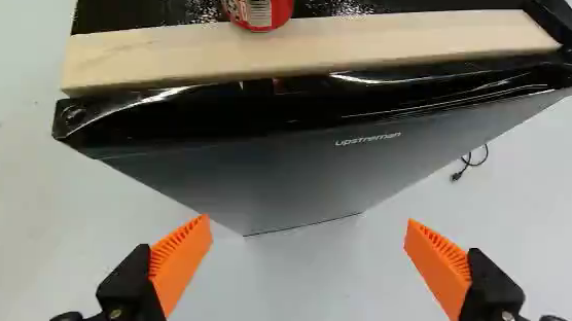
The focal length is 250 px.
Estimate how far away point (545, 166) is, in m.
1.16
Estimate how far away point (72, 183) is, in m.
0.85
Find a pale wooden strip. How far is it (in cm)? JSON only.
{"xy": [383, 41], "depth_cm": 21.3}
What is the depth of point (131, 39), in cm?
19.1
